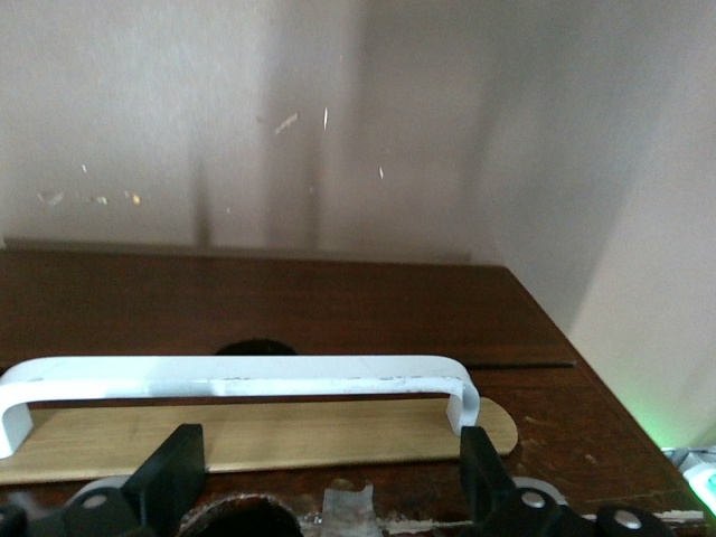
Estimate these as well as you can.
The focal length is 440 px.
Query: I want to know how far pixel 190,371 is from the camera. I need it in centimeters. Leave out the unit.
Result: 14.6
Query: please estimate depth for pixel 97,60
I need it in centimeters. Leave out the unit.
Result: 22.3
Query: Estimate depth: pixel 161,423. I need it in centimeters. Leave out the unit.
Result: 16.3
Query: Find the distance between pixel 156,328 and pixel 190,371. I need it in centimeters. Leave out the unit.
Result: 7.5
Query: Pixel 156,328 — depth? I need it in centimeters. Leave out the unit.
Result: 20.9
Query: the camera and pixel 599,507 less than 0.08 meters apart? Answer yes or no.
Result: No
